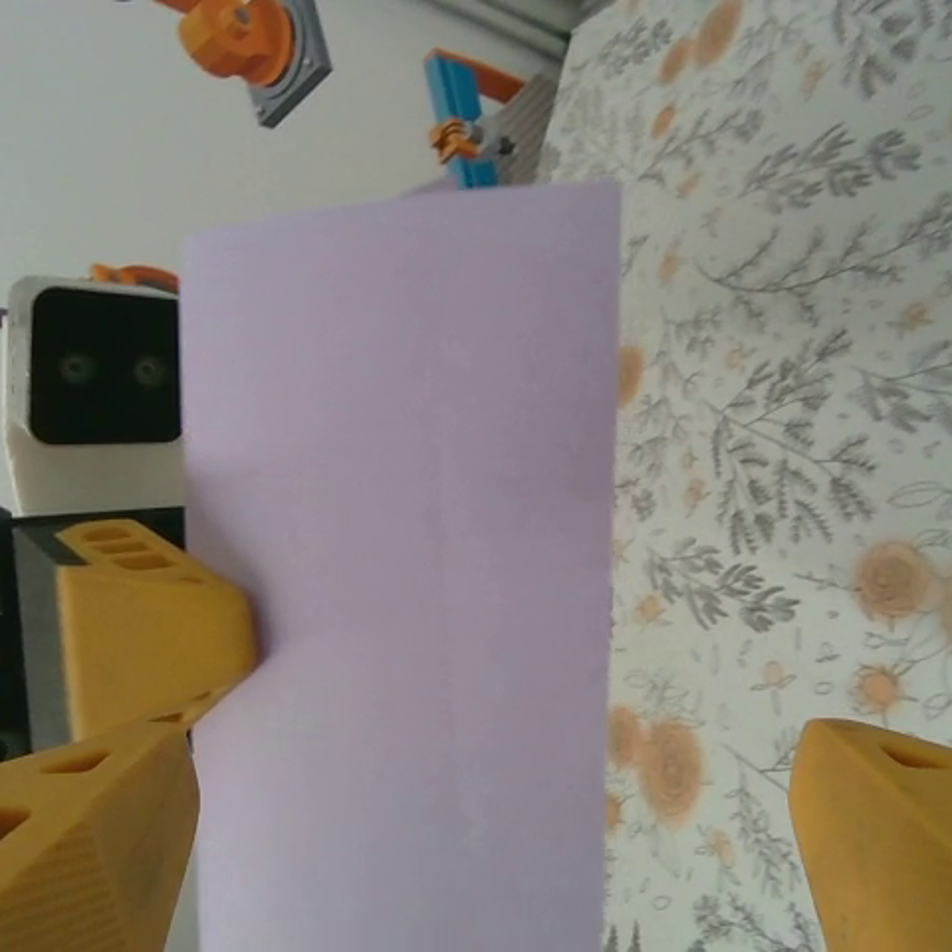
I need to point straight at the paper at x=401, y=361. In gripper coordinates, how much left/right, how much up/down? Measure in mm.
You'd move 16mm to the left and 29mm up.

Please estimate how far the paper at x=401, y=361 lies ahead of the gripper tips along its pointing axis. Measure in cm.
Around 6.2cm to go.

